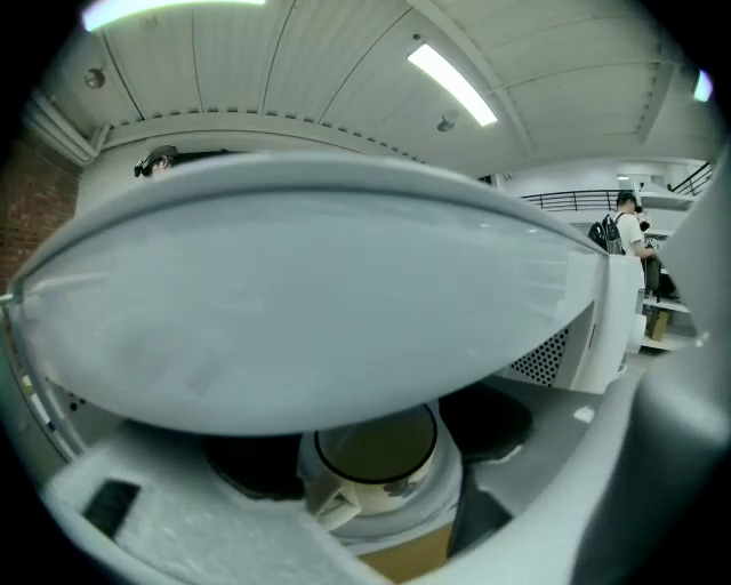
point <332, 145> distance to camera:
1.87 metres
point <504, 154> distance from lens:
1.87 metres
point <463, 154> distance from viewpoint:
2.13 metres
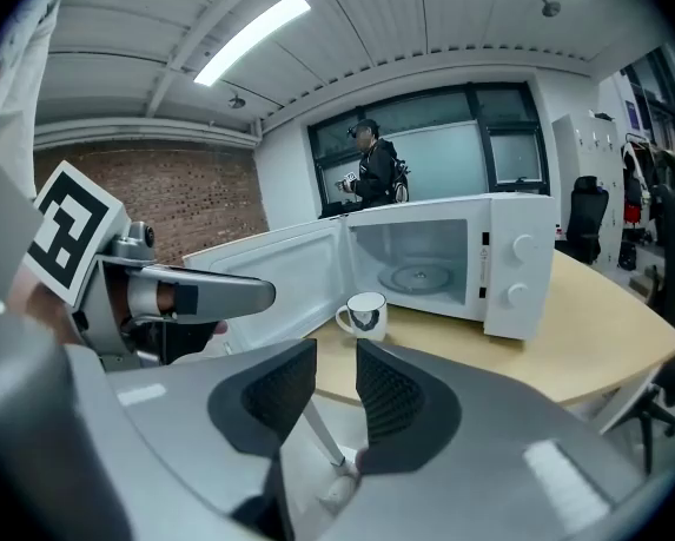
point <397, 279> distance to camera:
0.50 metres
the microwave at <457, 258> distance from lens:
0.51 metres
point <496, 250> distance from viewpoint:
0.22 metres
